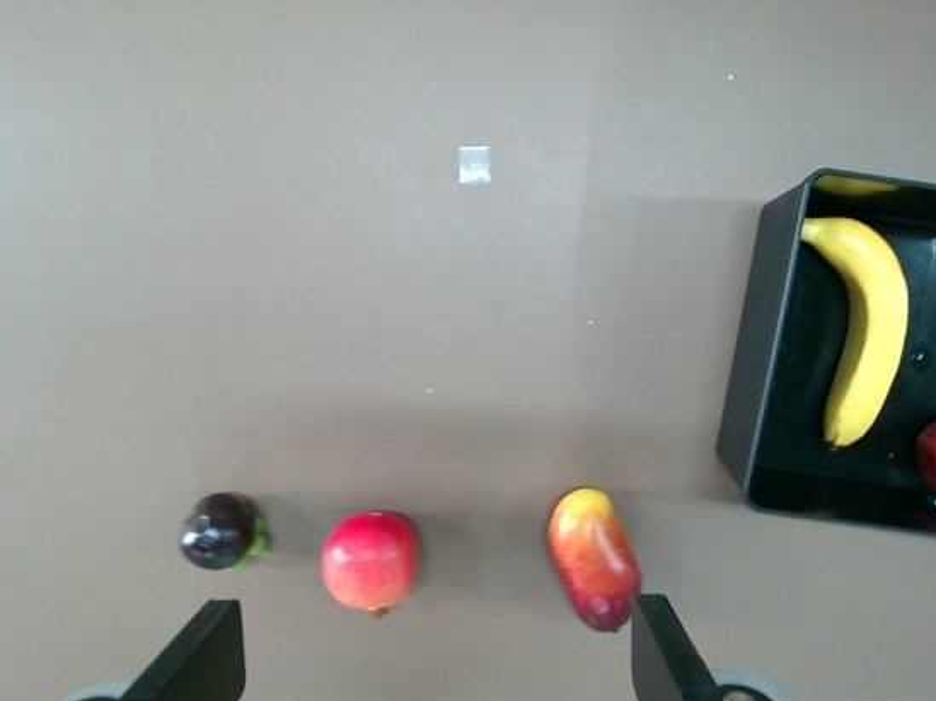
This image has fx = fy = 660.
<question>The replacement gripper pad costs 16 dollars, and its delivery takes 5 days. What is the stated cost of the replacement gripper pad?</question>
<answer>16 dollars</answer>
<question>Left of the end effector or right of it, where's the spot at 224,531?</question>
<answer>Left</answer>
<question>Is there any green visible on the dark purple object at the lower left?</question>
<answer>Yes, there is some green at its right side.</answer>
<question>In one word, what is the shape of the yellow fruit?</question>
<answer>Curved</answer>
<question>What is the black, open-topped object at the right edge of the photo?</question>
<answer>It is a bin.</answer>
